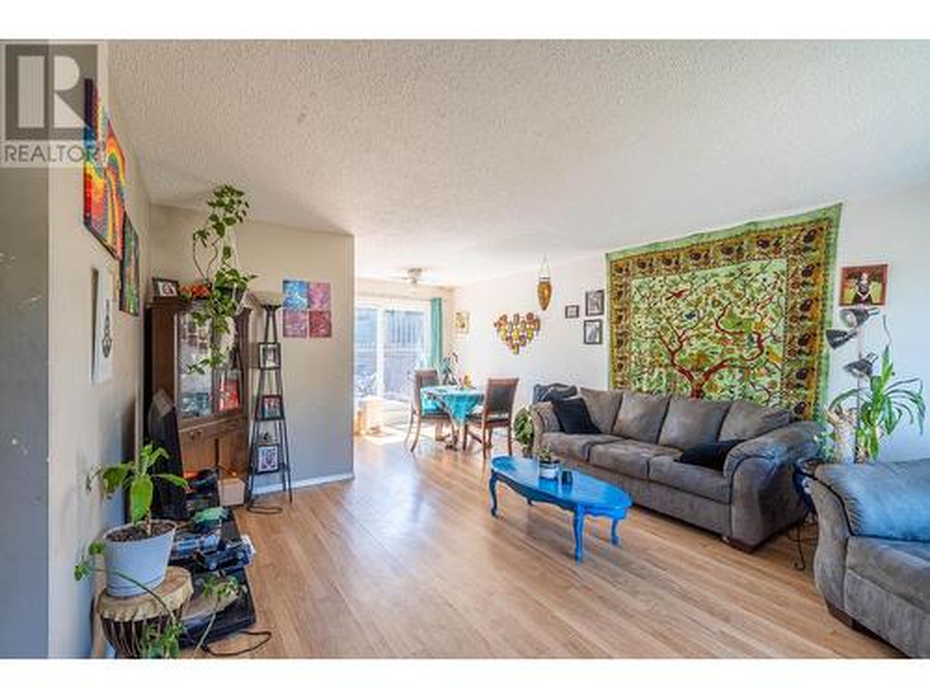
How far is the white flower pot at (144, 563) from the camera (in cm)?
132.0
